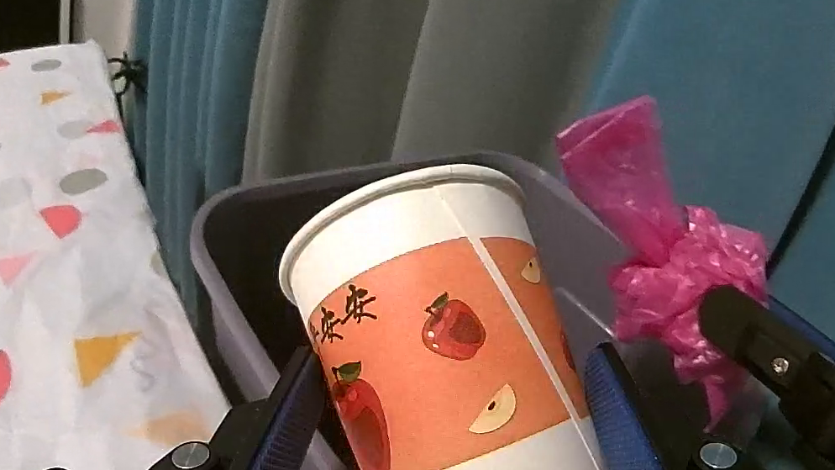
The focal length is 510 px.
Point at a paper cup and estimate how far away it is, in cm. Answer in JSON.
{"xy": [453, 349], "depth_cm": 9.5}
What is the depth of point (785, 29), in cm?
20.3
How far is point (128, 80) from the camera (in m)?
0.949
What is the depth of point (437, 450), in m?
0.090
